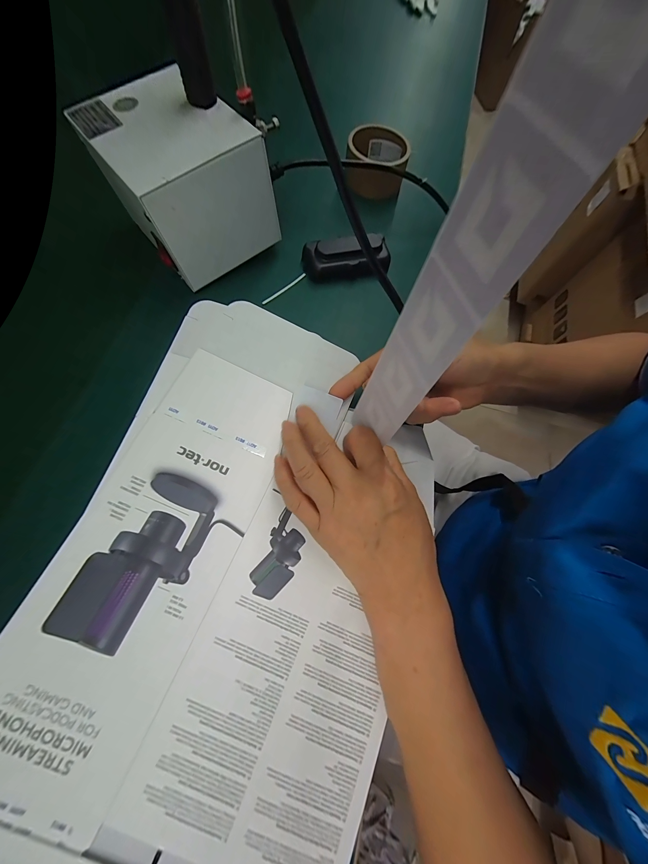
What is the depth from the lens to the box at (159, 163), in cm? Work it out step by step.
Edge pixels: (133, 80), (250, 258)
True size across the line of sight ≈ 23.0 cm
Size in the image = √((250 - 133)² + (258 - 80)²) = 213 px
Focal length ≈ 280 px
Distance from the camera = focal length × true size / size in the image = 280 × 23.0 / 213 = 30.2 cm
